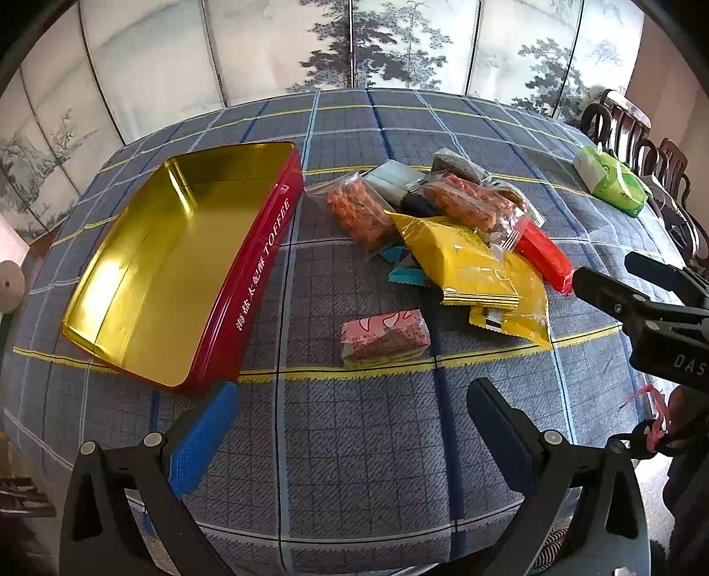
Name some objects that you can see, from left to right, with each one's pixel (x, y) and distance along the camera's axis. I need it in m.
1. red gold box: [169, 298], 0.199 m
2. pink wrapped snack: [401, 336], 0.147 m
3. yellow snack packet: [467, 271], 0.153 m
4. yellow snack packet: [529, 321], 0.164 m
5. red snack packet: [533, 244], 0.193 m

